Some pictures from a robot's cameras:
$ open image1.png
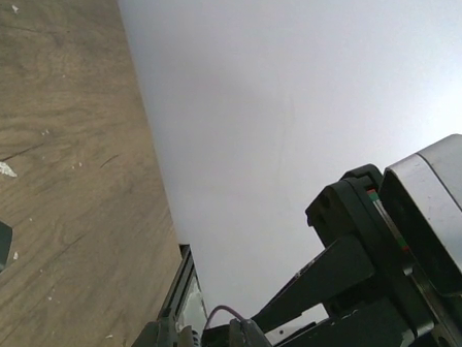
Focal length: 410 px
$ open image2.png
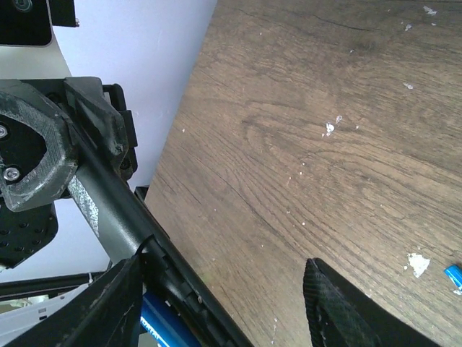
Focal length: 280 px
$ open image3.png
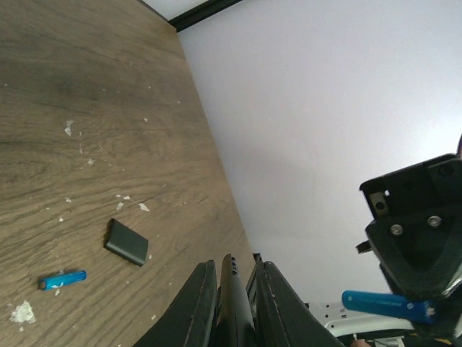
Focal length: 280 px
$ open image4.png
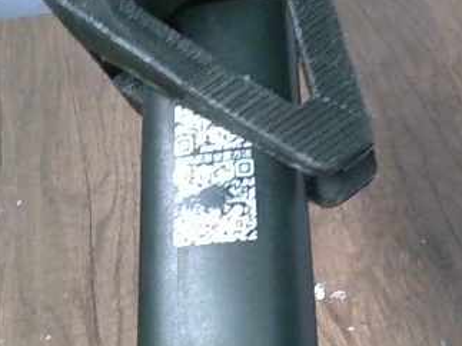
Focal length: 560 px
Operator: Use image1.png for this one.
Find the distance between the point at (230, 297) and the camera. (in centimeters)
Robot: 87.1 cm.
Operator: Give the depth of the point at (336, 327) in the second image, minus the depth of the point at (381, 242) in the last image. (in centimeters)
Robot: -32.3 cm.
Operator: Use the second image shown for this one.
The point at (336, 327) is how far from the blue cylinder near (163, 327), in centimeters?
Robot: 5.8 cm.
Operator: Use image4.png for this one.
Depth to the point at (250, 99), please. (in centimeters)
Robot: 12.0 cm.
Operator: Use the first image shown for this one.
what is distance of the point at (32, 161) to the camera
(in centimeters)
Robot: 36.0 cm.
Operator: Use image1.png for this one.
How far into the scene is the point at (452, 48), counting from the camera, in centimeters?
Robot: 71.6 cm.
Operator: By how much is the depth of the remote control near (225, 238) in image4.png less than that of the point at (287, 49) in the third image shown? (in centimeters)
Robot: 65.5 cm.
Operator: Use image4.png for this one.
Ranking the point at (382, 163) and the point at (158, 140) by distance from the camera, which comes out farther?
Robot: The point at (382, 163).
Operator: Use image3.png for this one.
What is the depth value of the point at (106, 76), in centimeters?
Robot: 42.4 cm.
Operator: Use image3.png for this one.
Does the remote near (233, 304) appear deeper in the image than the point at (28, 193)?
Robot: Nope.
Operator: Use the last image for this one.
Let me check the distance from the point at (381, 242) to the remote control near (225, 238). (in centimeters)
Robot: 29.6 cm.
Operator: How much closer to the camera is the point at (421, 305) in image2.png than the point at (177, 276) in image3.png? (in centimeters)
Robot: 20.1 cm.
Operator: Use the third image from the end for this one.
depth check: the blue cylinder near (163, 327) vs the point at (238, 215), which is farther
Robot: The point at (238, 215).
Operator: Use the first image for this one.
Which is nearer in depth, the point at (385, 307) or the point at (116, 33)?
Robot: The point at (385, 307).
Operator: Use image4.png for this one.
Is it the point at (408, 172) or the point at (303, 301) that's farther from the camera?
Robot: The point at (408, 172).
